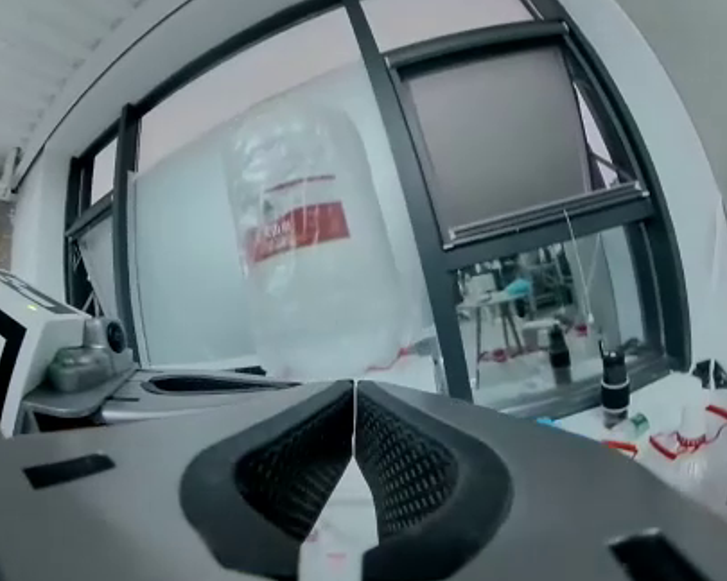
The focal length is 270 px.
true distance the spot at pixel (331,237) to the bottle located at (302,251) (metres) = 0.044
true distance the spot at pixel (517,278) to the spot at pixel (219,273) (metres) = 1.319
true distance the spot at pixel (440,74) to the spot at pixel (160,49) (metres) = 1.614
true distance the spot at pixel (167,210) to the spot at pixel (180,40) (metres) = 1.025
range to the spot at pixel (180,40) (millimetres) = 975
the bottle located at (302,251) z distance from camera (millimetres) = 362
